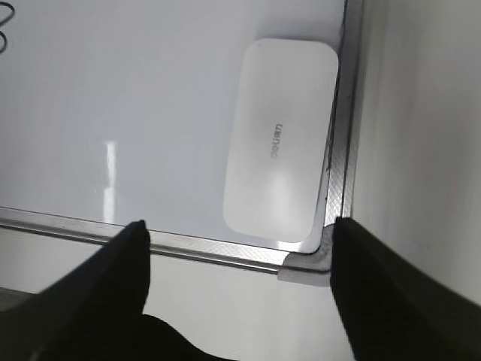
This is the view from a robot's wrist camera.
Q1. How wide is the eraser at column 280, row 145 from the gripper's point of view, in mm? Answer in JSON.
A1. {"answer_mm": 64}

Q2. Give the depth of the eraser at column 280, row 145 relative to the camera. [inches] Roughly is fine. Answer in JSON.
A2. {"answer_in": 10}

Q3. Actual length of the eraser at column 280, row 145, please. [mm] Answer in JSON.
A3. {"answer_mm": 136}

